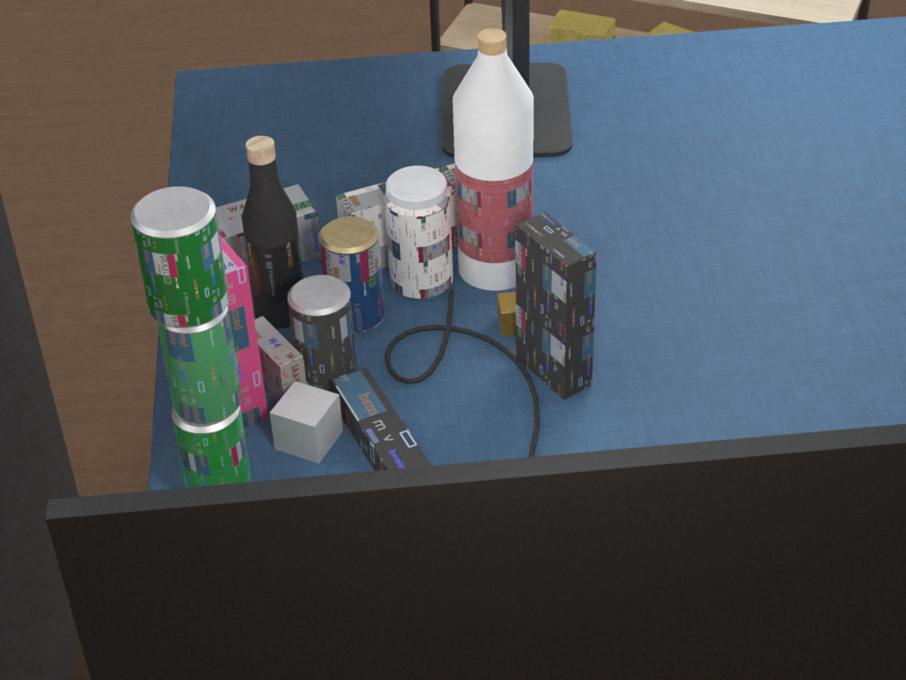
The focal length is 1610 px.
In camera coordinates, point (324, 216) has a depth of 6.5 ft.
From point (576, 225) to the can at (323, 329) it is 1.4 ft.
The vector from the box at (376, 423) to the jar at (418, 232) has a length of 0.8 ft.
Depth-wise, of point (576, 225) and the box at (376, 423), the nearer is the box at (376, 423).
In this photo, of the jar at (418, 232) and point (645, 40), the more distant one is point (645, 40).
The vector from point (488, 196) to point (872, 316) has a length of 1.5 ft.
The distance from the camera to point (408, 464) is 5.3 ft.
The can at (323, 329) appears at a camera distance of 5.5 ft.
